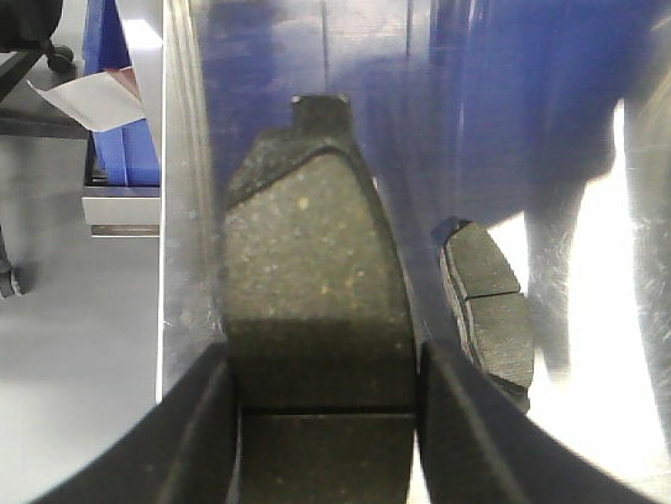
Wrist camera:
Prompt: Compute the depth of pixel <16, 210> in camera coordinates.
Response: 51.1 inches

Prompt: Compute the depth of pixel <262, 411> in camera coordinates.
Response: 4.5 inches

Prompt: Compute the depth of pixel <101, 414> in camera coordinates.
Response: 44.1 inches

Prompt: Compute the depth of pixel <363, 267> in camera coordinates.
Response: 4.2 inches

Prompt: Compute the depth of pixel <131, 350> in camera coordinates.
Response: 46.2 inches

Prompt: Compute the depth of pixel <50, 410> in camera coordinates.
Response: 44.7 inches

